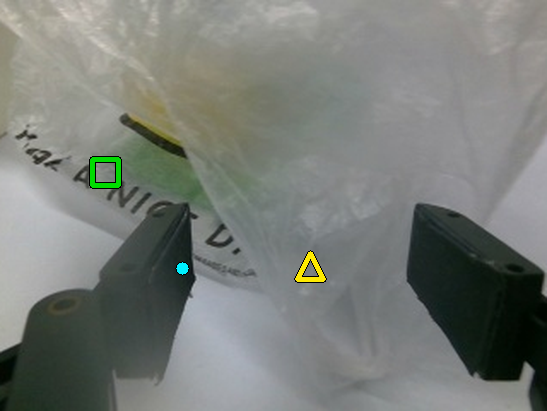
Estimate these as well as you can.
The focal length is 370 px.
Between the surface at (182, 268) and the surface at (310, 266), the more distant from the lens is the surface at (310, 266).
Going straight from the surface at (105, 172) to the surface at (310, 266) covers 129 millimeters.
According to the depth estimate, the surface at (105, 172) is 211 millimeters from the camera.
